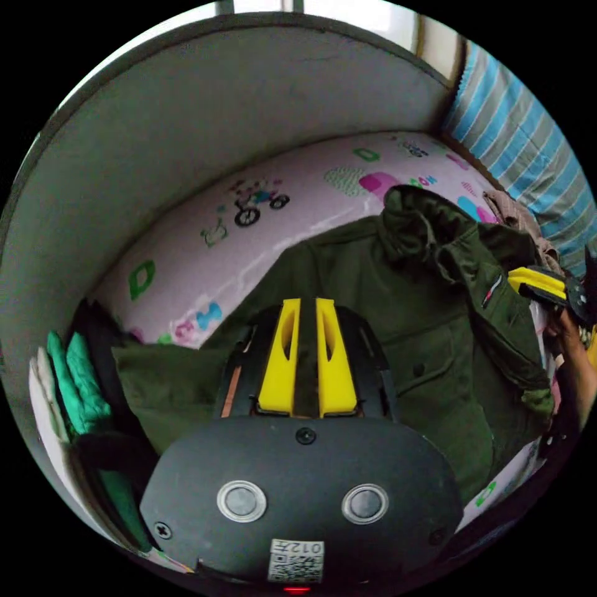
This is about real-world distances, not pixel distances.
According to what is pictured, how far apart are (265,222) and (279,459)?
341 millimetres

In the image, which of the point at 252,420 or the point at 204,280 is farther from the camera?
the point at 204,280

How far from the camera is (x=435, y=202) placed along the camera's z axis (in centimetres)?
23.4

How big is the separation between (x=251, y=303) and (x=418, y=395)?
0.278 m

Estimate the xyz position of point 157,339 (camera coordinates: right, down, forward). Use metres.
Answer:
(-0.263, 0.064, 0.247)

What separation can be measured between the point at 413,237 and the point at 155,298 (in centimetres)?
46.7

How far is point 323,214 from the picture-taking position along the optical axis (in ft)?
1.014

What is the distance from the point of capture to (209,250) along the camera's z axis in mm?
294

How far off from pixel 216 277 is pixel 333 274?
19.3 cm

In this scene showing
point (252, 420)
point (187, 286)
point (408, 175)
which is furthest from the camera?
point (408, 175)

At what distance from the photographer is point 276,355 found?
3.18 inches

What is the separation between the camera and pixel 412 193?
245 millimetres

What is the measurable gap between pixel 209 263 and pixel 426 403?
0.425 meters

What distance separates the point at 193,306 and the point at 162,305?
7.7 cm

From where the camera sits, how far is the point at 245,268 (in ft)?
0.916

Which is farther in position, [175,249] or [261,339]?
[175,249]

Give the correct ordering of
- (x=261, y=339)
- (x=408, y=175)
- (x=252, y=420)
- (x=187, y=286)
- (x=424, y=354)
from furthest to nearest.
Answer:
(x=408, y=175), (x=187, y=286), (x=424, y=354), (x=261, y=339), (x=252, y=420)

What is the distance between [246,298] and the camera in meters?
0.251

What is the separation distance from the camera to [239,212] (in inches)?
12.56

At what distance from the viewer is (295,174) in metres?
0.353

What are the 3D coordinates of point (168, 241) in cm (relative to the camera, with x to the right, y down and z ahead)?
(-30.1, -14.0, 30.9)

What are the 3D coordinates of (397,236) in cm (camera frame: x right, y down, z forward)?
(14.4, -10.4, 23.2)
